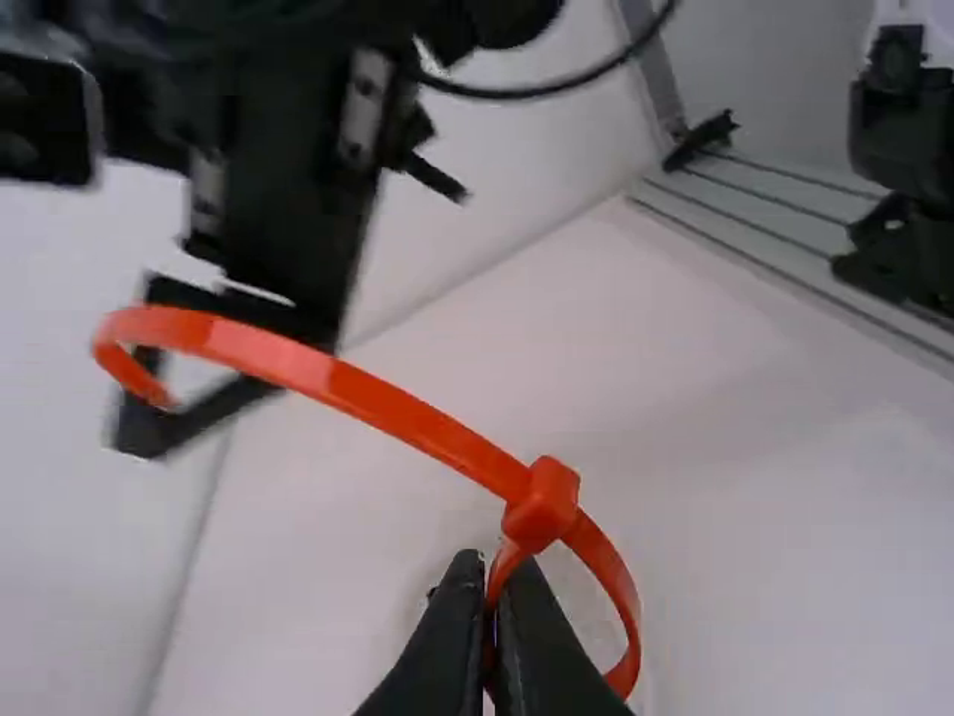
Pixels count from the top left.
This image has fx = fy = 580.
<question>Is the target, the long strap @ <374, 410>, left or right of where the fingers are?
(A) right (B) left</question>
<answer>(B)</answer>
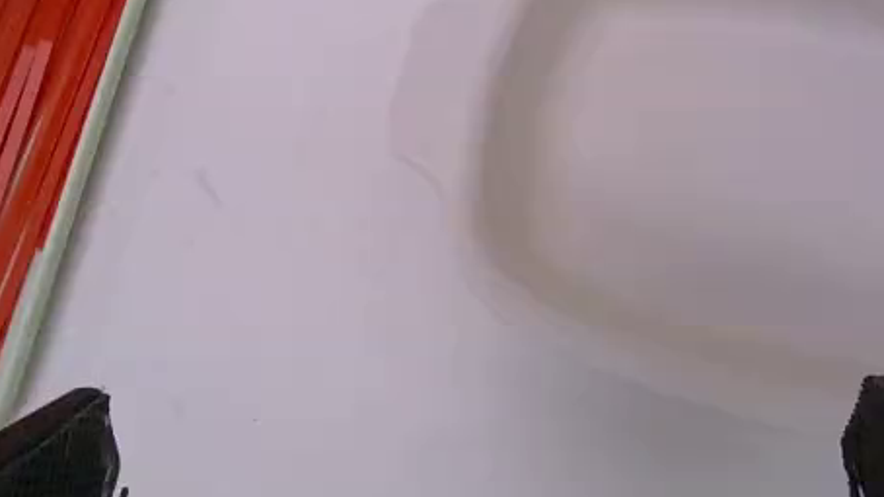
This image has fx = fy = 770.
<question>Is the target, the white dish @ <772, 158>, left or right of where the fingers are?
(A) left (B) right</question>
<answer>(B)</answer>
